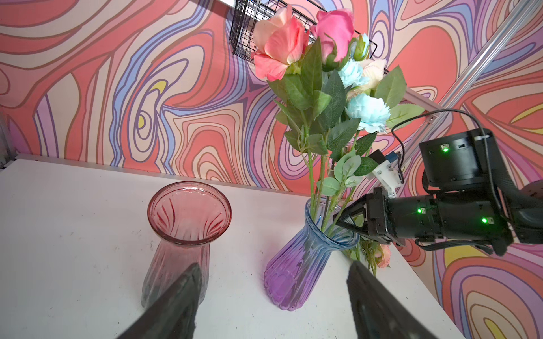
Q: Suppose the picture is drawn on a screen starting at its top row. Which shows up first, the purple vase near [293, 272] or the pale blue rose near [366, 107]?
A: the pale blue rose
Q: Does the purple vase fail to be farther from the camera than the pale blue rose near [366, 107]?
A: no
